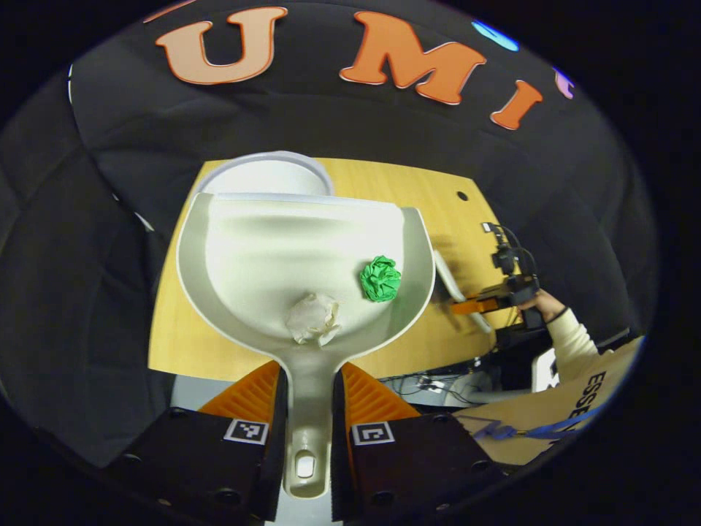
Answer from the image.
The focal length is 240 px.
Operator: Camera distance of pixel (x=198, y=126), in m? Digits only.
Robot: 0.450
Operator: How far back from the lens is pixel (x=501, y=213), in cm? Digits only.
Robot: 96.0
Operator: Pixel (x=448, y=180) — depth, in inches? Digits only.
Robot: 35.6
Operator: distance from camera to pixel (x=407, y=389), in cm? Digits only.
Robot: 114.8
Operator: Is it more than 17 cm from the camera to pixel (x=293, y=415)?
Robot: no
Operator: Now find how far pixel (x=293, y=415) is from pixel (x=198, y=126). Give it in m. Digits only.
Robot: 0.753
